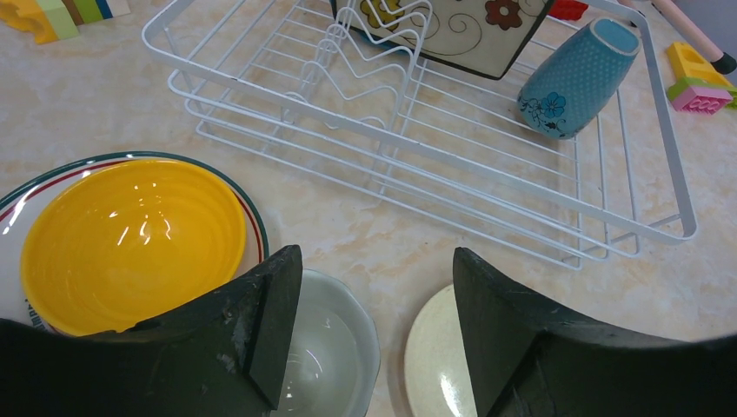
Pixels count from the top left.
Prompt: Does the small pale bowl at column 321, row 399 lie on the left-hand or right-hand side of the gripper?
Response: left

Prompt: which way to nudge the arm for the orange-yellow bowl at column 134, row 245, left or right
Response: left

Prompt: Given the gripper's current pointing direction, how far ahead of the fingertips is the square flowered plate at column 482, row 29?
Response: 310 mm

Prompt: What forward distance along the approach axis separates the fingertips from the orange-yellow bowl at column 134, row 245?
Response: 61 mm

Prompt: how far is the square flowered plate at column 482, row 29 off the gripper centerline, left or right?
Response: right: 111 mm

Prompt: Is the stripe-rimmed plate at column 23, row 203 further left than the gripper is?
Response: yes

